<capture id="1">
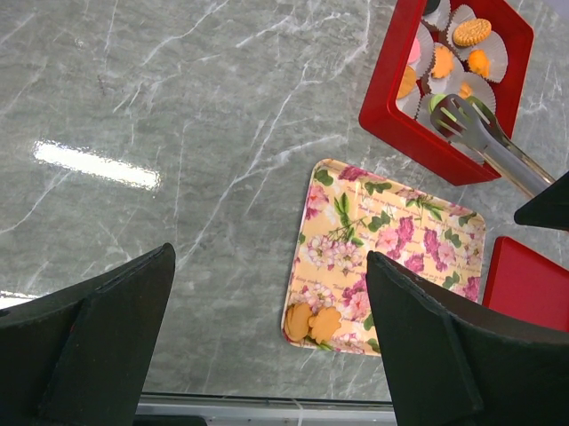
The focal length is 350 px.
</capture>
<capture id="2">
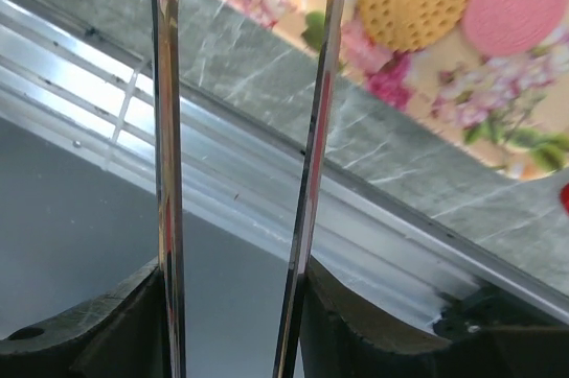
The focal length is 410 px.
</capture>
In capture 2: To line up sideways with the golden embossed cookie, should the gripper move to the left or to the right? right
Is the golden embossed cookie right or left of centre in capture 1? right
